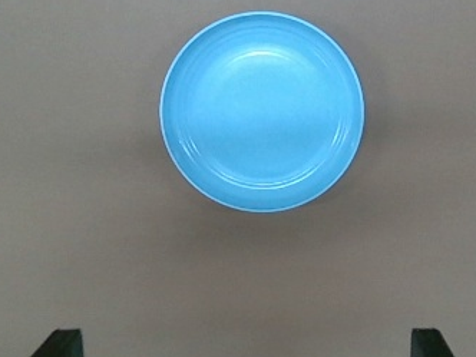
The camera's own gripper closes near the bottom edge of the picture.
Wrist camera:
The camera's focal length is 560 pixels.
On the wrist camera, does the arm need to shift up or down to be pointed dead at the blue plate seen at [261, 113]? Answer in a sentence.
The gripper should go up.

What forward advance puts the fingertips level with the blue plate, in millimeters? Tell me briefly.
Roughly 397 mm.

